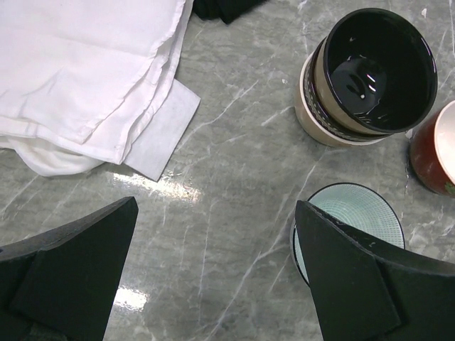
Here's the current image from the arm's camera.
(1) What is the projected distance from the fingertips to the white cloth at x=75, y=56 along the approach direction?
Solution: Approx. 18.3 centimetres
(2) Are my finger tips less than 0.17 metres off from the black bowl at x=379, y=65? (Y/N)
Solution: N
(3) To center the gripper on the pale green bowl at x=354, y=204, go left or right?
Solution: Right
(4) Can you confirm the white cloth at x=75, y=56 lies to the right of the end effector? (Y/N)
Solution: N
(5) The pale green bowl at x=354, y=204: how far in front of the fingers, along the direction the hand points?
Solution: Approx. 7.6 centimetres
